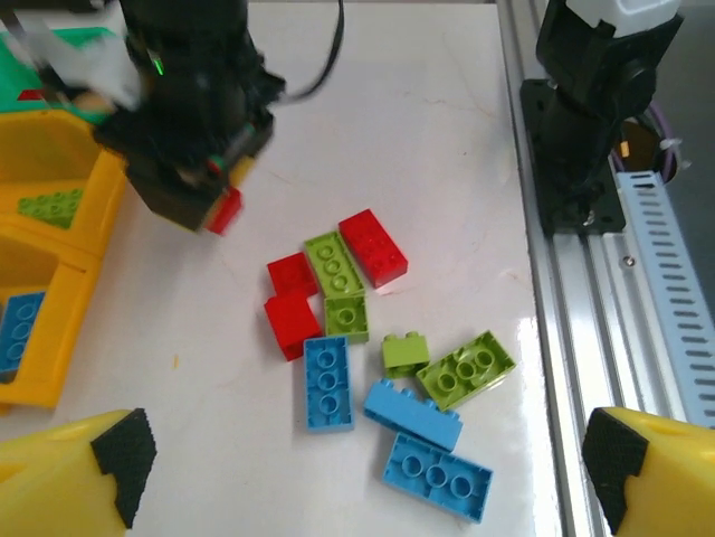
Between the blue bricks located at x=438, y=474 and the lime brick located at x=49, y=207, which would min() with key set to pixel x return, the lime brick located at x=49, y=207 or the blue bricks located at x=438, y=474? the lime brick
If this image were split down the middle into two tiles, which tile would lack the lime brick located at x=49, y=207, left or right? right
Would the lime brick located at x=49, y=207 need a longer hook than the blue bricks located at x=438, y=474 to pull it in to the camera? yes
